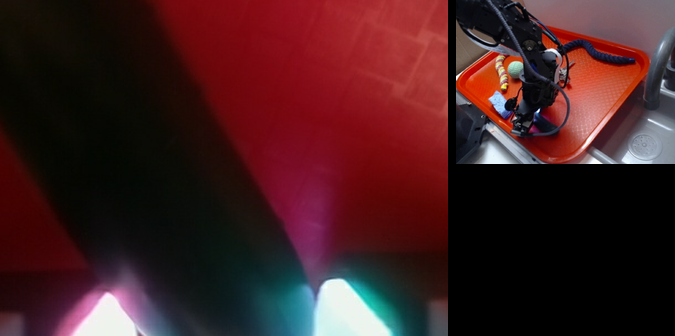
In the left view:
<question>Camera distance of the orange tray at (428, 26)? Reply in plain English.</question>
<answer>The range from the camera to the orange tray at (428, 26) is 5.7 cm.</answer>
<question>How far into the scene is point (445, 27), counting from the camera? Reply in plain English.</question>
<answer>The camera sees point (445, 27) at a depth of 5.7 cm.</answer>
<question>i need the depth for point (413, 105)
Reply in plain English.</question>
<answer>From where the picture was taken, point (413, 105) is about 6.1 cm away.</answer>
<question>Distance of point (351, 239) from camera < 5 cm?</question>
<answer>no</answer>
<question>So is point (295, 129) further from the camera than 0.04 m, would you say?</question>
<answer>yes</answer>
